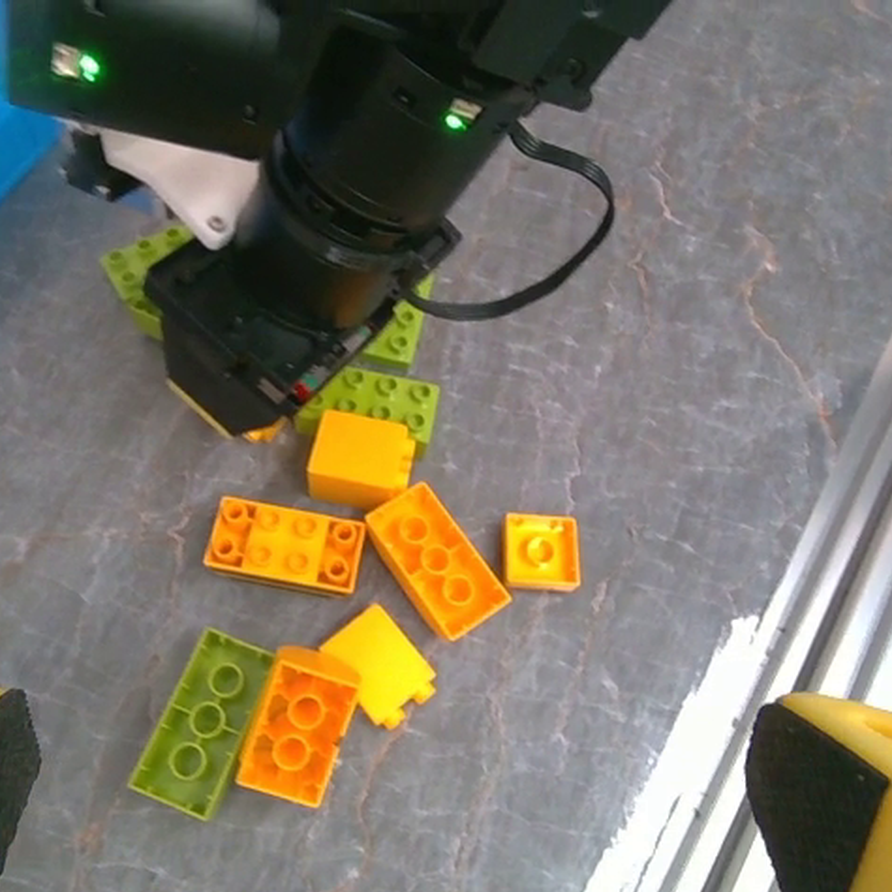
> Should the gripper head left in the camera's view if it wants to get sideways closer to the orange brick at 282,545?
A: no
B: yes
B
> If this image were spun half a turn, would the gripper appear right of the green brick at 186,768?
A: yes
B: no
B
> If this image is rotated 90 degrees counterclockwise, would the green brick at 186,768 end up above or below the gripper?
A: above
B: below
B
